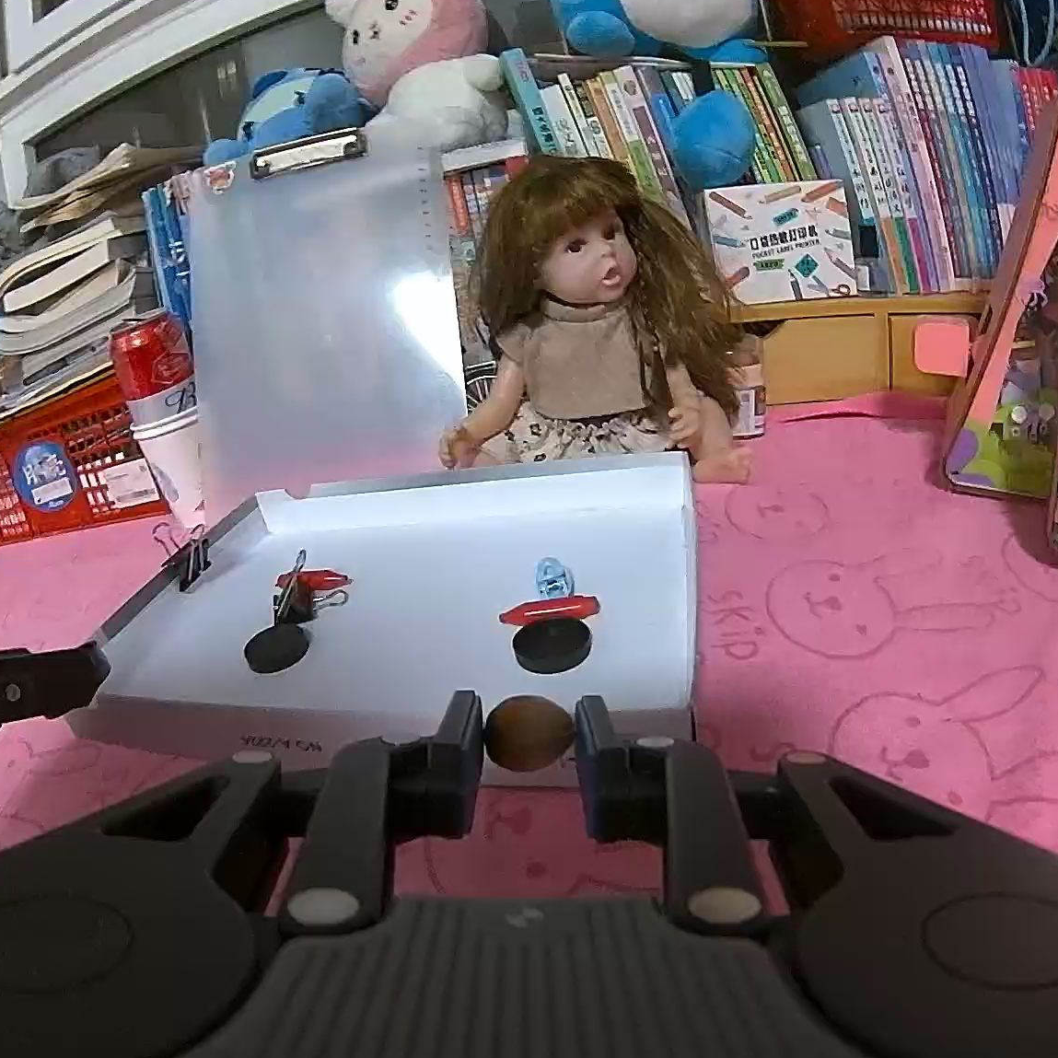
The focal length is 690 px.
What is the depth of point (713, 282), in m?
0.45
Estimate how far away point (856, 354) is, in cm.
49.4
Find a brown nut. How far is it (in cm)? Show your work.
Location: (530, 732)
Opposite edges: (529, 695), (529, 773)
Apparent size = 773 - 695 = 78 px
Real size ≈ 1.6 cm
Depth = focal length · real size / apparent size = 690 · 1.6 / 78 = 14.2 cm
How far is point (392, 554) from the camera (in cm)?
40.5
